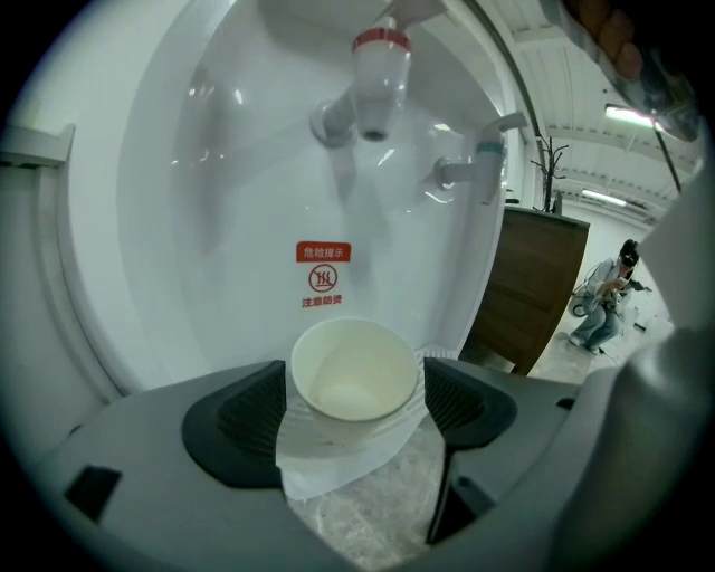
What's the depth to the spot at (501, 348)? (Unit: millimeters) 511 mm.
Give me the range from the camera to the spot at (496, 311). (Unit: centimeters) 53 cm.
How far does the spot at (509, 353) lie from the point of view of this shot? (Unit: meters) 0.48 m.
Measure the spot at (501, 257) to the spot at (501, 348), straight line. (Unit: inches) 14 in.
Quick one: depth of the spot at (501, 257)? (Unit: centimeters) 52 cm.
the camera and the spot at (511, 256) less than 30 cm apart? No.
